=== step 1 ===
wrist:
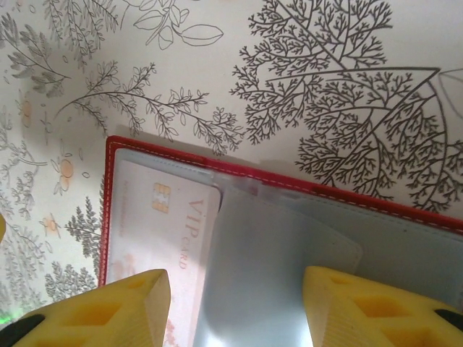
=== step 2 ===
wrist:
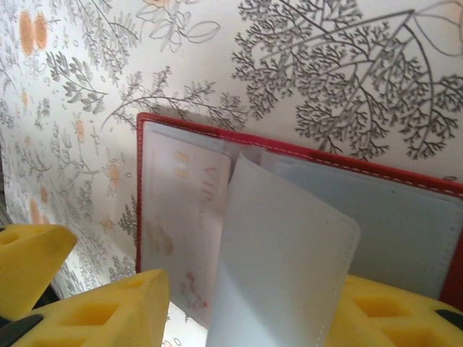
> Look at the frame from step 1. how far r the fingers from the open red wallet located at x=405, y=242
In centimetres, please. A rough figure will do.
About 5 cm.
